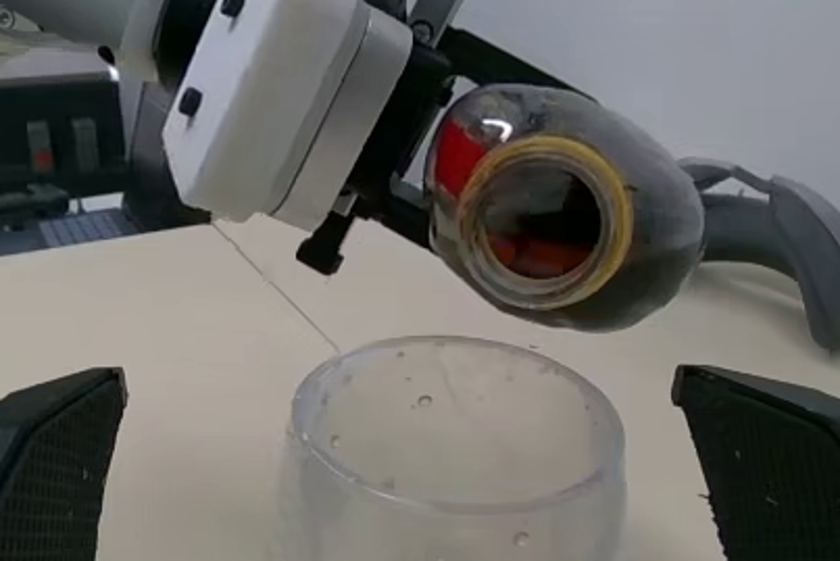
Teleop here, how wide is the dark drink at column 597, row 278 so I can set the jaws? 1.6 inches
Roughly how long would you say the dark drink at column 597, row 278 is? 2.3 inches
Say the depth of the dark drink at column 597, row 278. 5.6 inches
